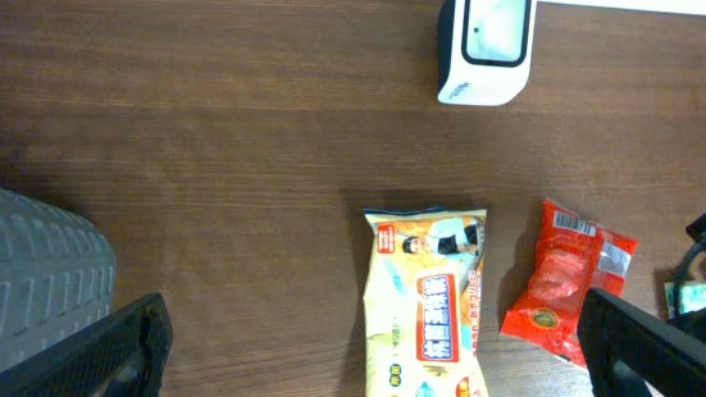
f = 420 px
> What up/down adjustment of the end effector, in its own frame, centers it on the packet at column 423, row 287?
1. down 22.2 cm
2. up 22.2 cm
1
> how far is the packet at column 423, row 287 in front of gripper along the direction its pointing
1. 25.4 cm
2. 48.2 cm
1
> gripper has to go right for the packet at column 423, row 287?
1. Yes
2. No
1
